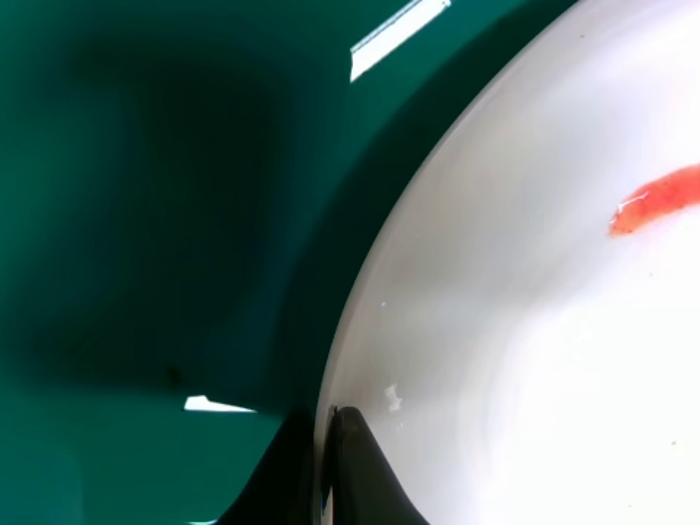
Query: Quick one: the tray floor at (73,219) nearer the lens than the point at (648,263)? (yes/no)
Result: Yes.
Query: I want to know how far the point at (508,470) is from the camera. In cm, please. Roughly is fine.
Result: 13
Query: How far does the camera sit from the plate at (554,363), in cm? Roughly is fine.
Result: 12
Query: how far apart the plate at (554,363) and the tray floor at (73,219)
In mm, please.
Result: 115
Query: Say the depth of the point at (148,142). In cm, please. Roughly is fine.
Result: 8
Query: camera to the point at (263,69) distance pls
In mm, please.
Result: 80
